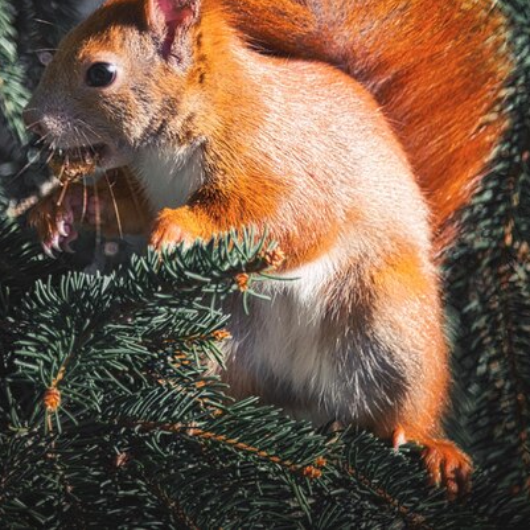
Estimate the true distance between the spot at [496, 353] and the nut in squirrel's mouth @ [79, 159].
roughly 5.7 inches

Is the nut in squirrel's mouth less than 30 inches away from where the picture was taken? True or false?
true

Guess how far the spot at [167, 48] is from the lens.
roughly 18.3 inches

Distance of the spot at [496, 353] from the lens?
roughly 19.5 inches

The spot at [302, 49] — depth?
roughly 19.8 inches

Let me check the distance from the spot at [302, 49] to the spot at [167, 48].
roughly 2.2 inches

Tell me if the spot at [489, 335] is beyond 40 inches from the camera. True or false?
false

